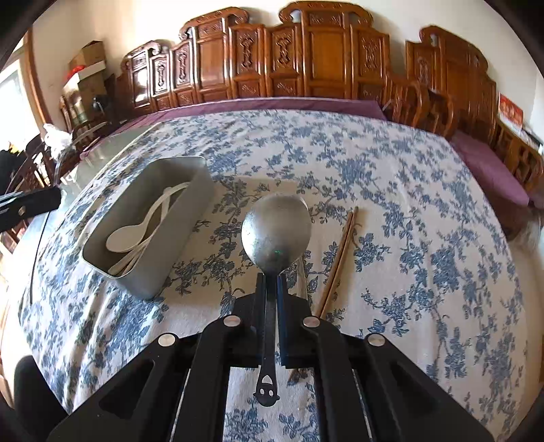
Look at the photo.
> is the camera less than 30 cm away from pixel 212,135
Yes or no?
No.
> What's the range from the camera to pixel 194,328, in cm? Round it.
18 cm.
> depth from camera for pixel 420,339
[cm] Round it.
15 cm.
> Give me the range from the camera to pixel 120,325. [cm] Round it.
18 cm.
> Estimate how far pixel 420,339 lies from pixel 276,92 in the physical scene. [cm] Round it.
127 cm.
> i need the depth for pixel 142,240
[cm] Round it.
25 cm.
